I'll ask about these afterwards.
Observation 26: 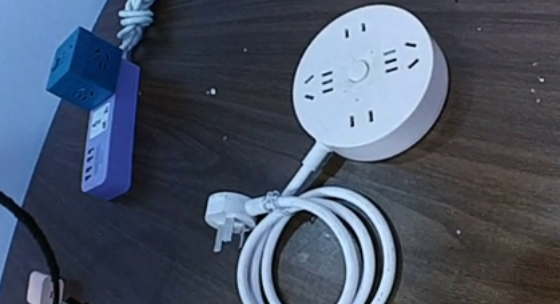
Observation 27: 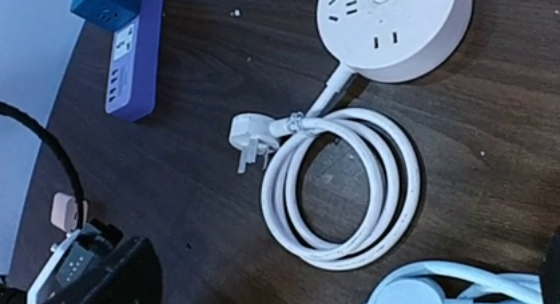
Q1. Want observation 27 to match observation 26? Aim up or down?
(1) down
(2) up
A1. 2

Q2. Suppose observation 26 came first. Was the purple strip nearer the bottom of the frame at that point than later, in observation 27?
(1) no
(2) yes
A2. 2

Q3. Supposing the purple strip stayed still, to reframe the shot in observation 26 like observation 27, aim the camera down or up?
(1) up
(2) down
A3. 2

